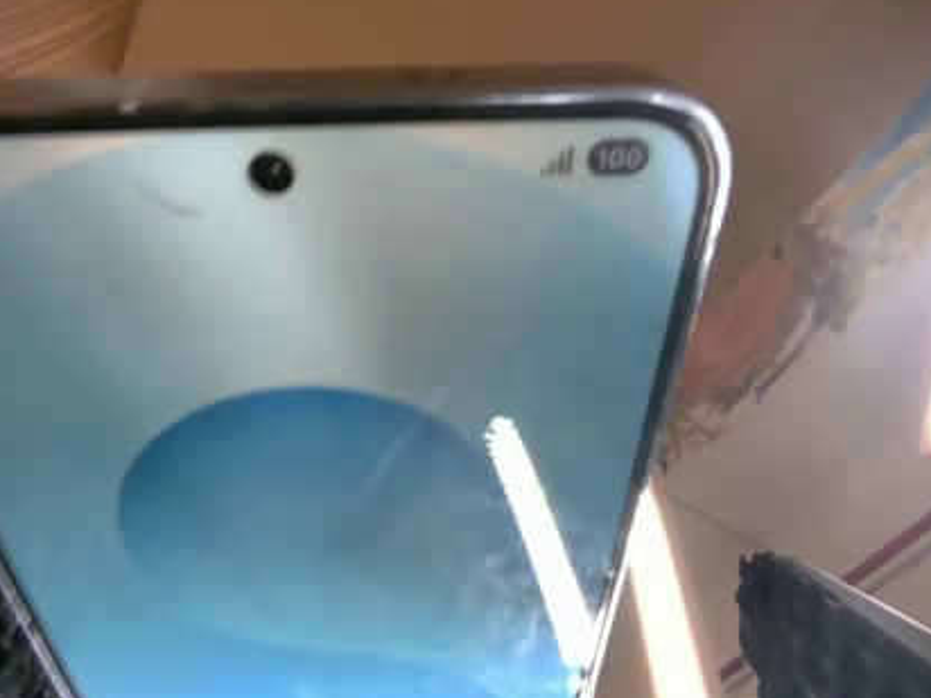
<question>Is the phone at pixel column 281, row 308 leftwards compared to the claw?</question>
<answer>Yes.</answer>
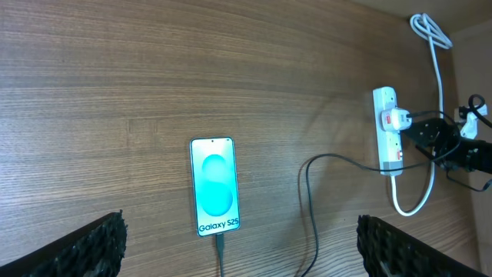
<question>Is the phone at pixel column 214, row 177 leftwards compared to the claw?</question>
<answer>Yes.</answer>
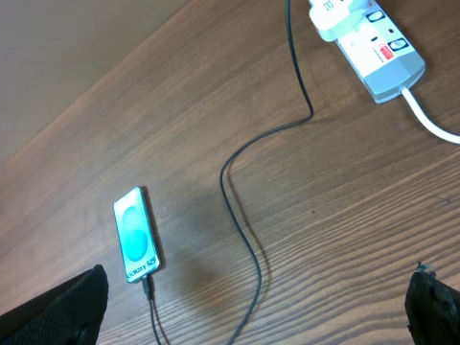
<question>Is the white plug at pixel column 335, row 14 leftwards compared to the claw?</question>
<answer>No.</answer>
